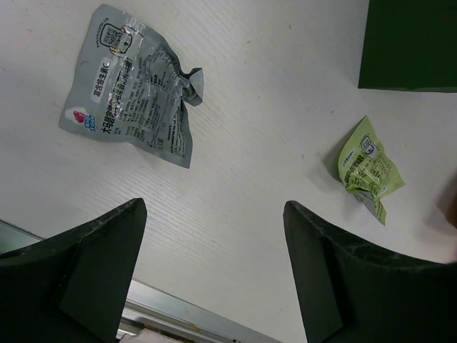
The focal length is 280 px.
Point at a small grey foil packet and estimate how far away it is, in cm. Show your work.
Location: (131, 89)
Edges: (77, 65), (200, 103)
Apparent size = sqrt((200 - 77)^2 + (103 - 65)^2) = 129 px
Actual size: about 8.9 cm
Depth = focal length * actual size / apparent size = 280 * 8.9 / 129 = 19.3 cm
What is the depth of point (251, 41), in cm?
23.9
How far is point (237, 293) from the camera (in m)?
0.306
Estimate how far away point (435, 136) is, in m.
0.366
